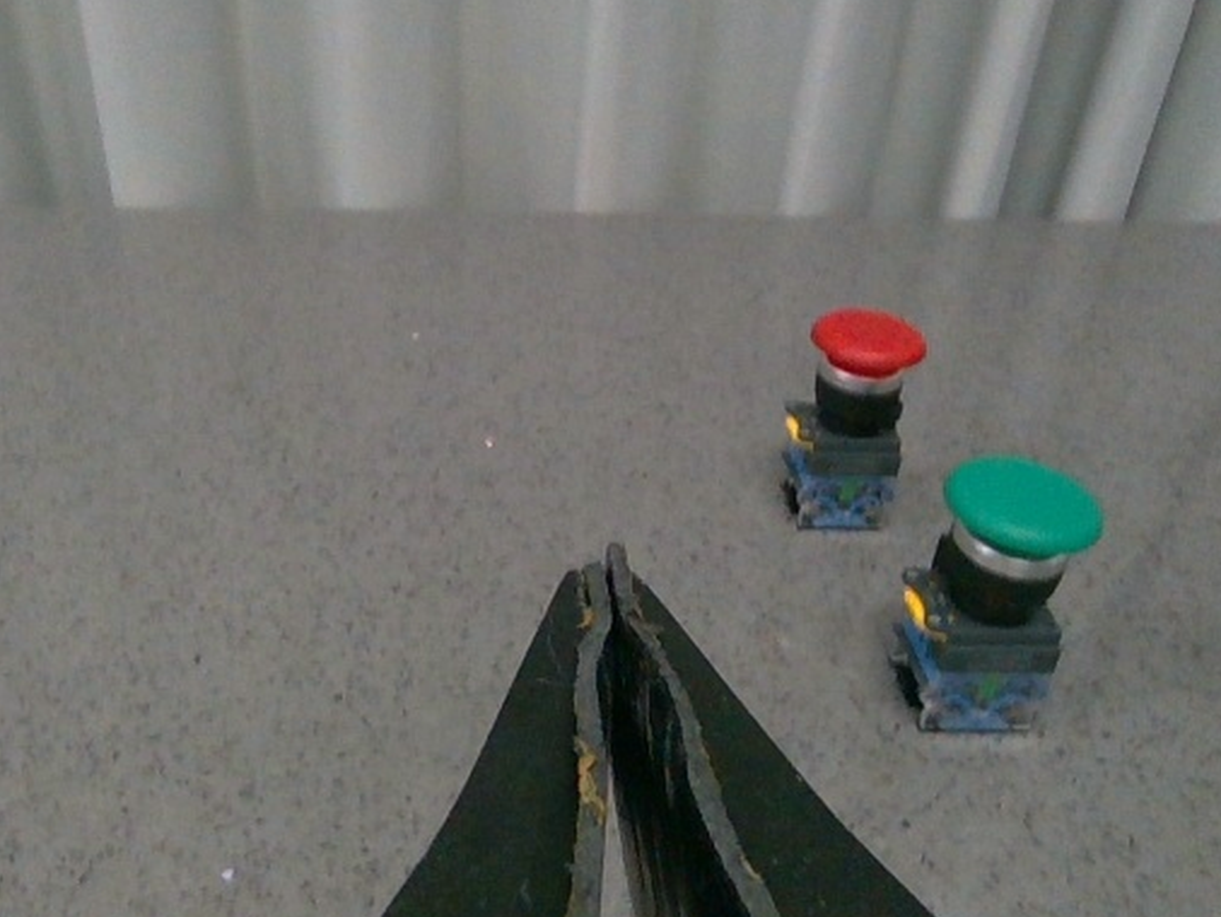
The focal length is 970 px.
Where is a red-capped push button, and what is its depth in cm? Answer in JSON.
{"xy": [865, 341], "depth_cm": 32.2}
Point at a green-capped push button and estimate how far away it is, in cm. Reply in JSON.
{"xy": [1019, 505], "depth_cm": 24.2}
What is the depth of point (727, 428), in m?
0.416
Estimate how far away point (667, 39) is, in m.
0.606
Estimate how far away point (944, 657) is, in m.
0.257
